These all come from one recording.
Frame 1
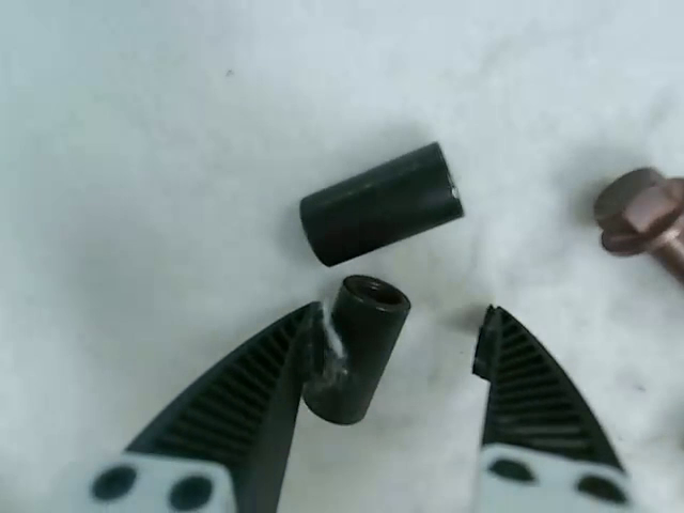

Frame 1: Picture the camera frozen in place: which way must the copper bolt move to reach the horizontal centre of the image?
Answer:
left
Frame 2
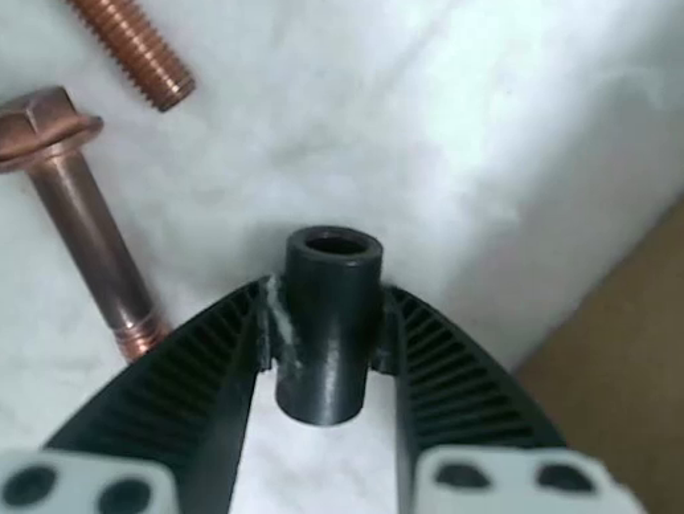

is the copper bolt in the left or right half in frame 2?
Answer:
left
